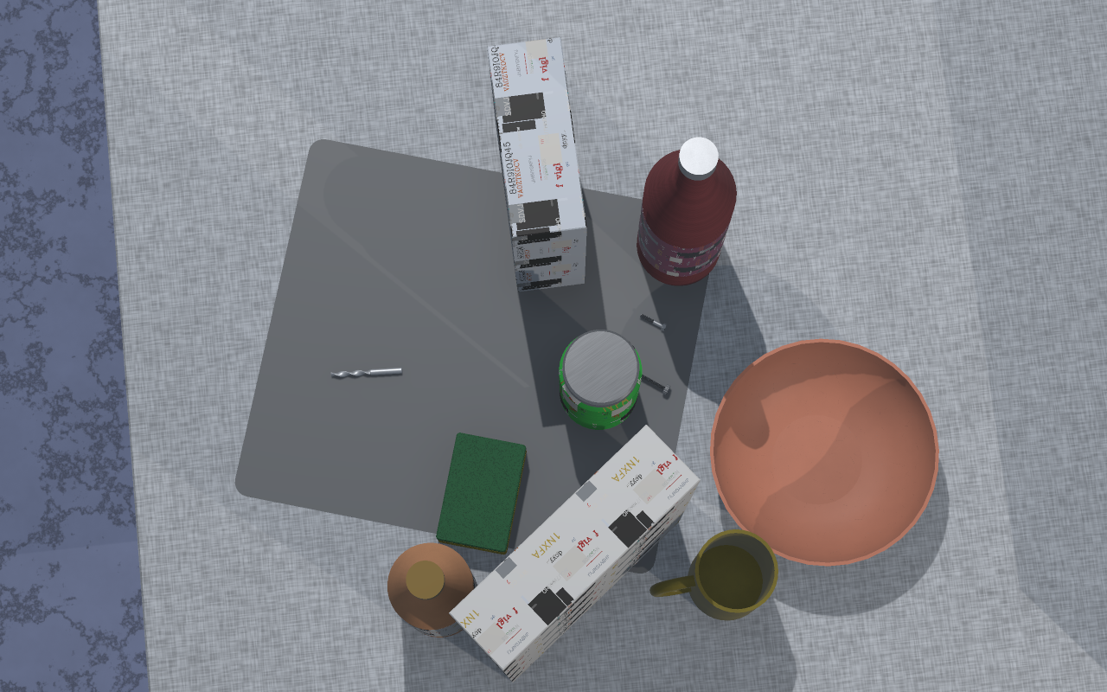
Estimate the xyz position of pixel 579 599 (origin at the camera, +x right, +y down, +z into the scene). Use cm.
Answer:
(1.9, 19.0, 163.0)

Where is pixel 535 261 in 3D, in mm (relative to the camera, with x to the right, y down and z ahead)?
(-15, -71, 1842)

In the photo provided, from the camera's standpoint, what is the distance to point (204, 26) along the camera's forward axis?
2.002m

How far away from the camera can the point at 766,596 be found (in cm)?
179.2

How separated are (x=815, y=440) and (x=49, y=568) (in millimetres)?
1082

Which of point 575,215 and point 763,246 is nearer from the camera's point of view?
point 575,215

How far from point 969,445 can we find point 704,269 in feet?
0.929

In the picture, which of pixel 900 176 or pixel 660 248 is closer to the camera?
pixel 660 248

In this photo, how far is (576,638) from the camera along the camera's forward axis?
6.232 ft

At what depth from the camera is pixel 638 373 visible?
5.941 ft

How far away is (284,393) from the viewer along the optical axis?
194.0 cm

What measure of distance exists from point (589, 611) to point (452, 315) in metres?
0.291

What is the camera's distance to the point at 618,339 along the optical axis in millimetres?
1814

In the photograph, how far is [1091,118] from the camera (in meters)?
1.982

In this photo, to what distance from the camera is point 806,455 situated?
1.924 metres

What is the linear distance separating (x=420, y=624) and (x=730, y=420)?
0.342 meters
